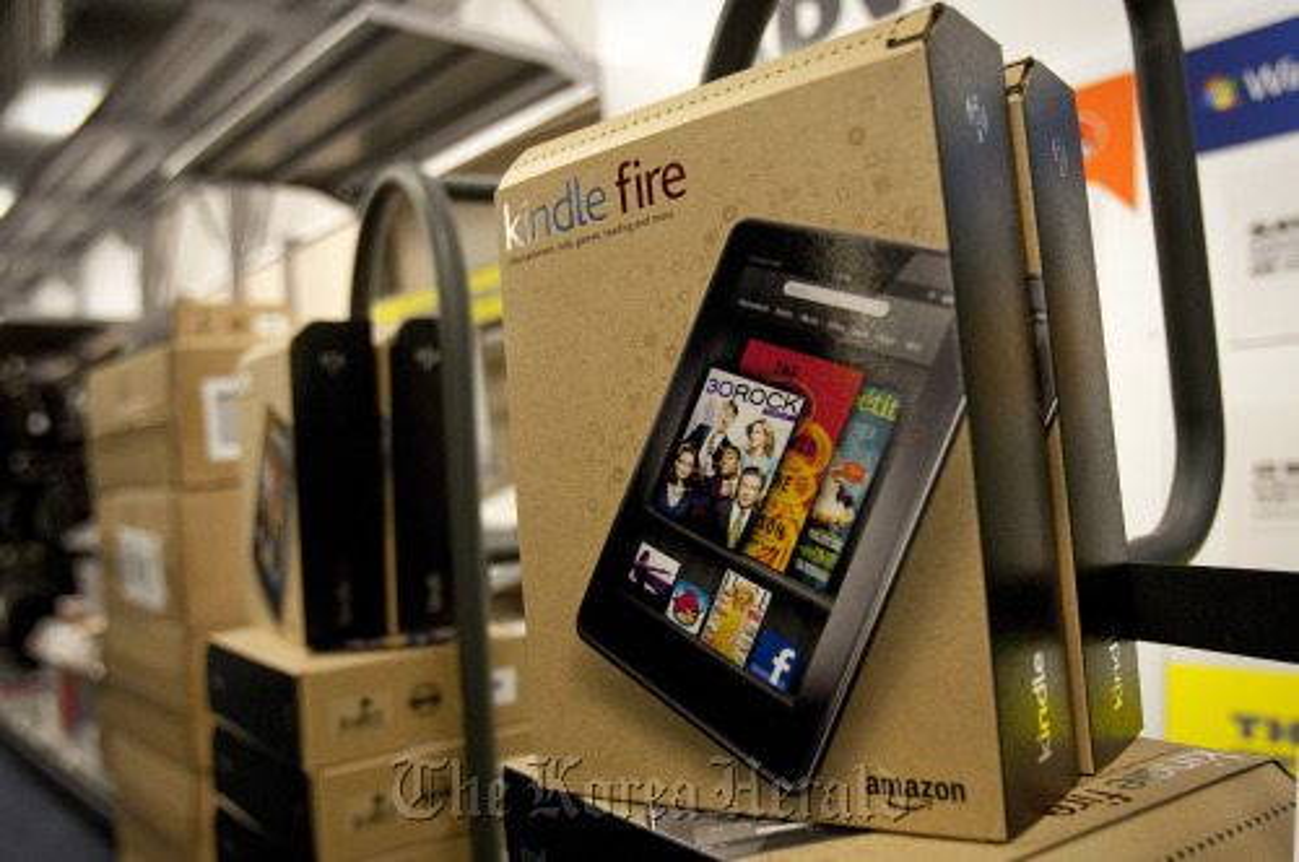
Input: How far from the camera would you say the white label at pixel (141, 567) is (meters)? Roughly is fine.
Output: The white label at pixel (141, 567) sits about 1.34 meters away.
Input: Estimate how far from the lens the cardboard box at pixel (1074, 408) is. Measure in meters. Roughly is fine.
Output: The cardboard box at pixel (1074, 408) sits about 0.47 meters away.
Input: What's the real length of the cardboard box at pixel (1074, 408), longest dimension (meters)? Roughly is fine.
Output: Roughly 0.25 meters.
